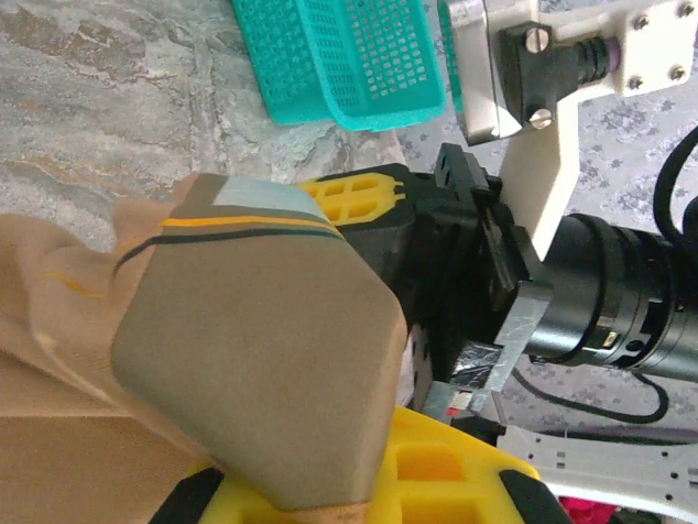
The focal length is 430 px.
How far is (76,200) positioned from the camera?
30.3 cm

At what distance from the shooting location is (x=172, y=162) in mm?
365

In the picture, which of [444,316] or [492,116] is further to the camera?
[444,316]

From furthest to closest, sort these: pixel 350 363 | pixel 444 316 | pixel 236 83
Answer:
1. pixel 236 83
2. pixel 444 316
3. pixel 350 363

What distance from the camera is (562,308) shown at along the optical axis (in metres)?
0.149

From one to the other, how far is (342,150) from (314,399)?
51.8 cm

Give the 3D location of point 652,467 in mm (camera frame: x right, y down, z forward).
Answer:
(269, 182, 375)

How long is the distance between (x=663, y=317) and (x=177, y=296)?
0.161m

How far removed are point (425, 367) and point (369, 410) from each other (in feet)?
0.297

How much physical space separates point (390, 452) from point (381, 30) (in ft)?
1.973

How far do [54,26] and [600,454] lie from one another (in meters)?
0.579

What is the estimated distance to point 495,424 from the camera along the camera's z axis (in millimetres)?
490

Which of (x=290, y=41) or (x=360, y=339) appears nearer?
(x=360, y=339)

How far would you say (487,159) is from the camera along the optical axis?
0.668m

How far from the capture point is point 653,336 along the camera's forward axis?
0.152 m

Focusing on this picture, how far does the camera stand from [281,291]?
69mm

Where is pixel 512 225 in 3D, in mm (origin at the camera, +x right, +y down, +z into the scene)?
(56, -13, 146)

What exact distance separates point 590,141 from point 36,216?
2.072 feet

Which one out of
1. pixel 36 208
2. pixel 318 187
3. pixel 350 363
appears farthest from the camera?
pixel 36 208

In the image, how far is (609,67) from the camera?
114 millimetres

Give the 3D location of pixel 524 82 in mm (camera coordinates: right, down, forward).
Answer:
(46, -47, 112)

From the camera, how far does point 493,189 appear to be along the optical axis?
0.532 feet

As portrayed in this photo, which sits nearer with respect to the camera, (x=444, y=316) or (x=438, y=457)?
(x=438, y=457)
